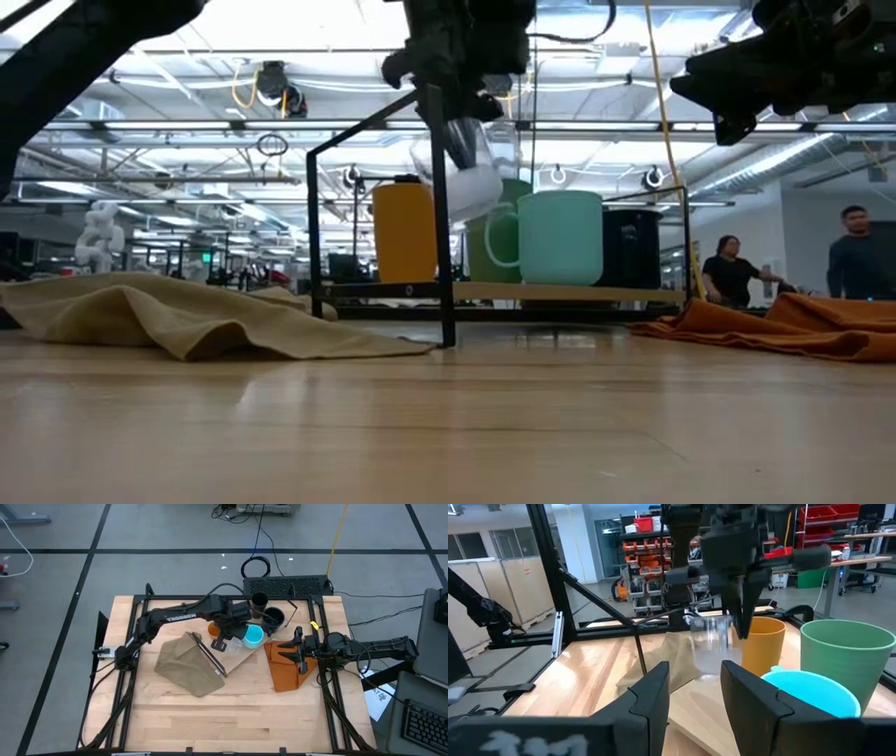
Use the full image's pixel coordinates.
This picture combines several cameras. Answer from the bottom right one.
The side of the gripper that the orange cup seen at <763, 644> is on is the right.
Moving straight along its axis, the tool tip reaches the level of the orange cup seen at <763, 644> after 19.3 centimetres.
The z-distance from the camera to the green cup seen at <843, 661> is 21.9 centimetres.
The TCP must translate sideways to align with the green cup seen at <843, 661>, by 15.5 centimetres to the right.
